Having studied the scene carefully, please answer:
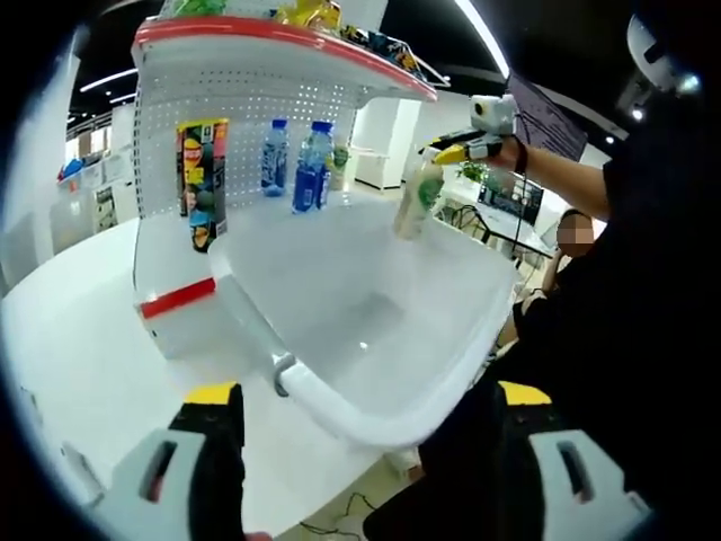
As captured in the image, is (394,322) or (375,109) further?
(375,109)

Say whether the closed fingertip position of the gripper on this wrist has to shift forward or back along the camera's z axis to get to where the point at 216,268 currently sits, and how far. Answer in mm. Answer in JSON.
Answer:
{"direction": "forward", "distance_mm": 84}

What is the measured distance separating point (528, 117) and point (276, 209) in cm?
96.2

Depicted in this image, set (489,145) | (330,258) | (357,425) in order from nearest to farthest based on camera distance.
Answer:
(357,425) → (489,145) → (330,258)

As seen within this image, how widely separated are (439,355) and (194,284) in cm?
46.1

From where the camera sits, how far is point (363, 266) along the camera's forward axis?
1.665 ft

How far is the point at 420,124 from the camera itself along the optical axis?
4.60 m

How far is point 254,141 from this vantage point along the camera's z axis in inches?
20.50

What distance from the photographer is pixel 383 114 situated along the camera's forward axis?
12.433 feet

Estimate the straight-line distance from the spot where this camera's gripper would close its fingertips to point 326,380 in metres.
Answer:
0.29

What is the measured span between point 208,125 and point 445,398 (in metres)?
0.39

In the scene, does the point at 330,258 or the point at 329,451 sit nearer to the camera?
the point at 329,451

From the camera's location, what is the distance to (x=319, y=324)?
462mm

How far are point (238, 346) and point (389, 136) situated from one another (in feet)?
14.72

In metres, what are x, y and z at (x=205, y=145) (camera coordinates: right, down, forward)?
(-0.212, -0.166, 0.222)

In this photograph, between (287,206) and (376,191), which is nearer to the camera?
(287,206)

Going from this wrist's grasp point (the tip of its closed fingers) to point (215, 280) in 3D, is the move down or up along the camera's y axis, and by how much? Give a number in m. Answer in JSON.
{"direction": "up", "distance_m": 0.044}

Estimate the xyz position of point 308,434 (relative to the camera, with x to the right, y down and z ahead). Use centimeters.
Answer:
(-8.9, 24.0, 28.7)

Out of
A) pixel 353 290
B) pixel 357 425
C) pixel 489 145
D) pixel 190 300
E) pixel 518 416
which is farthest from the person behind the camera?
pixel 353 290

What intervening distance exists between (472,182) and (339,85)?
2583mm

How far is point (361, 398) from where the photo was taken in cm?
36.5

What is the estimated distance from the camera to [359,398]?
0.36m

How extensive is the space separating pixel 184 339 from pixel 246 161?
0.48 metres

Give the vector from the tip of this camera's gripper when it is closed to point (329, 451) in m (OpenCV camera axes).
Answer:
(-0.054, 0.209, 0.147)

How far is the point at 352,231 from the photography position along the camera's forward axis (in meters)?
0.45

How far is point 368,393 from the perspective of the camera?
375mm

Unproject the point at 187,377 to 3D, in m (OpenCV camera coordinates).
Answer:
(-0.313, 0.179, 0.293)
